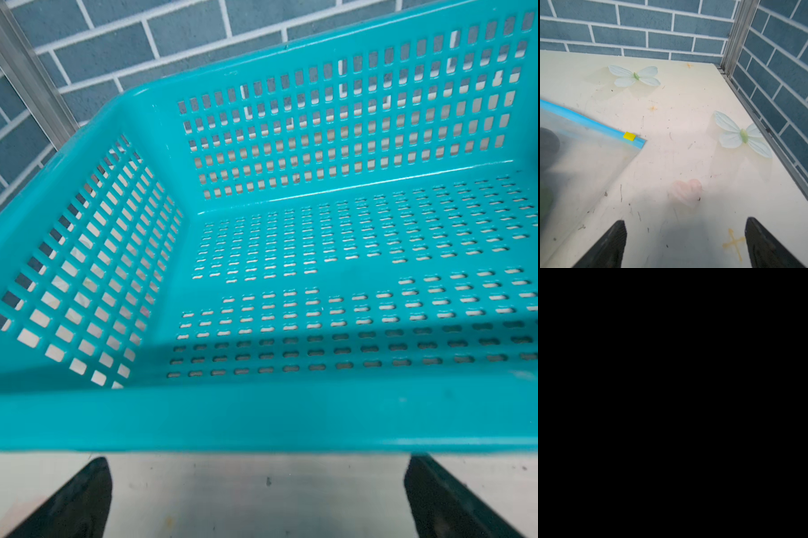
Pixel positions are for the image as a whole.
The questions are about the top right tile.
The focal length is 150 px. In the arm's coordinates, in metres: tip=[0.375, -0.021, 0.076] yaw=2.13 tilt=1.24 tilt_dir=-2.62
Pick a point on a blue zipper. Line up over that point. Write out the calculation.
Blue zipper: pixel (558, 108)
Where the gripper would land: (672, 249)
Error right in the picture: about -0.171 m
Error up in the picture: about 0.151 m
Picture right, in the arm's axes = (cos(yaw), sin(yaw)) = (cos(2.13), sin(2.13)) = (-0.531, 0.848)
Picture up, in the arm's axes = (-sin(yaw), cos(yaw)) = (-0.848, -0.531)
Move = error right * picture right + error up * picture up = -0.171 * (-0.531, 0.848) + 0.151 * (-0.848, -0.531) = (-0.037, -0.225) m
Target = tip + move = (0.375, -0.021) + (-0.037, -0.225) = (0.338, -0.246) m
Distance to move = sqrt((-0.037)^2 + (-0.225)^2) = 0.228 m
Lined up before moving (within 0.02 m)? 0.228 >= 0.02, so no
